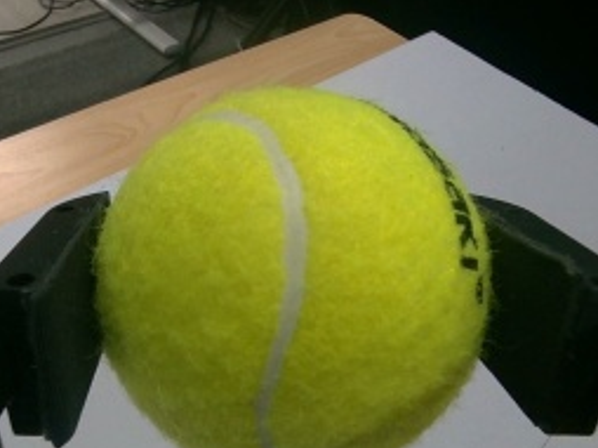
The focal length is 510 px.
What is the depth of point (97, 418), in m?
0.247
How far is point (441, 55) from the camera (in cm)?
51.7
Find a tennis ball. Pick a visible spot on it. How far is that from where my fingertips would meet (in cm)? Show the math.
Where the fingertips would meet: at (271, 251), depth ≈ 10.8 cm
Tennis ball: at (293, 246), depth ≈ 7.4 cm
Ahead = object depth - fingertip depth = 7.4 - 10.8 = -3.4 cm
Right of the fingertips ≈ 0.2 cm
Down from the fingertips ≈ 0.1 cm
Straight-line distance = √(ahead² + right² + down²) = √((-3.4)² + 0.2² + 0.1²) = 3.4 cm
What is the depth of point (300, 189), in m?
0.075
